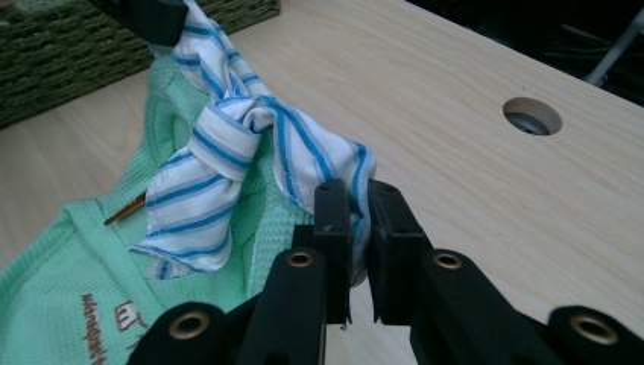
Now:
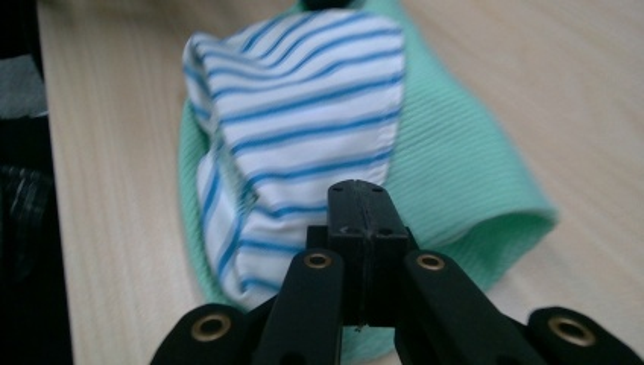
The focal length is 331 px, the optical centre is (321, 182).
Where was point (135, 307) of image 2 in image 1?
out of view
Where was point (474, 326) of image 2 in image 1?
on the gripper
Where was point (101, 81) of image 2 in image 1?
out of view
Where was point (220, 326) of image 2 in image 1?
on the gripper
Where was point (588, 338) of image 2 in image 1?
on the gripper
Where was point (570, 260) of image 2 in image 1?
out of view
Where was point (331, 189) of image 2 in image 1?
on the gripper
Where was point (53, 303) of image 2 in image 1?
out of view
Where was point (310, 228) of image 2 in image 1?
on the gripper
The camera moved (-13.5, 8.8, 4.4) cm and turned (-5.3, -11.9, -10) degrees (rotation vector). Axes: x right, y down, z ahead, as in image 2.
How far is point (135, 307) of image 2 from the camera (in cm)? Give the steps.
In image 1: out of view, so can't triangulate
Depth by eye ~ 12.6 cm
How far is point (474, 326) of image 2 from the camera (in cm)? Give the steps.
In image 1: it moves with the camera, so can't triangulate
Depth by eye ~ 5.1 cm
